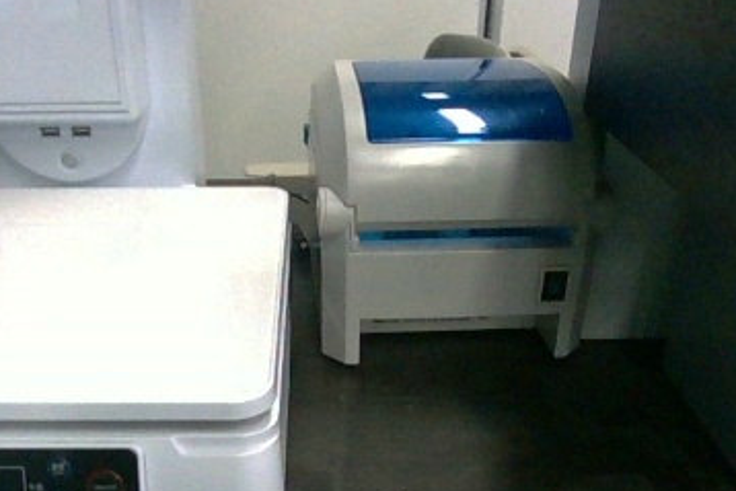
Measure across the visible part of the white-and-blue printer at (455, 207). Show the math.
True size ≈ 16.7 cm
Endpoints: (317, 212), (591, 204)
Size in pixels = √((591 − 317)² + (212 − 204)²) = 274 px
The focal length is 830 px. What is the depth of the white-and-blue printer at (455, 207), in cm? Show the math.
Depth = focal length × true size / size in pixels = 830 × 16.7 / 274 = 50.6 cm
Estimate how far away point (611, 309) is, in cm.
56.4
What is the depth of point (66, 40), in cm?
58.2
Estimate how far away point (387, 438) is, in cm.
49.0
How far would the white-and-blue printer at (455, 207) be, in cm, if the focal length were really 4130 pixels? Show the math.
Depth = focal length × true size / size in pixels = 4130 × 16.7 / 274 = 251.7 cm
